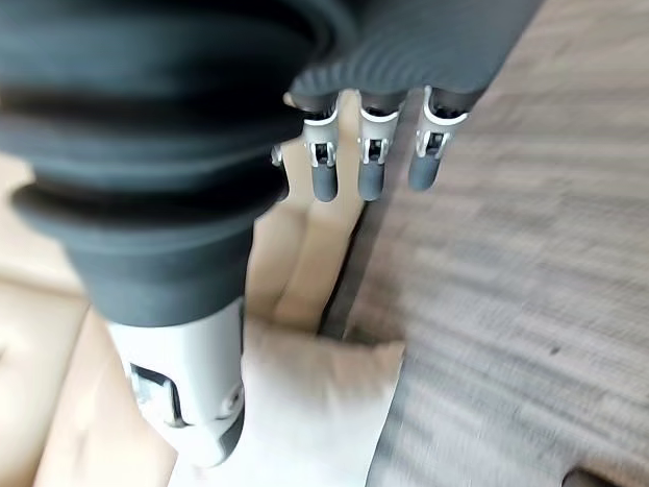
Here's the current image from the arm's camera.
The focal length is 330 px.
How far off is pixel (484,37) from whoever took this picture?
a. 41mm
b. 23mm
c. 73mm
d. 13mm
c
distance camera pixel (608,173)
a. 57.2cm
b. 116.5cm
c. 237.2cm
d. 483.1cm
a
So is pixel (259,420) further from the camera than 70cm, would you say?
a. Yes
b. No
b
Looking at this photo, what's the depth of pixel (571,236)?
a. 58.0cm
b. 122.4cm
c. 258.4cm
a
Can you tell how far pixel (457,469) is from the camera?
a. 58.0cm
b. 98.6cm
a
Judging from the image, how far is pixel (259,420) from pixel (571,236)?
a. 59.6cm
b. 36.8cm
a
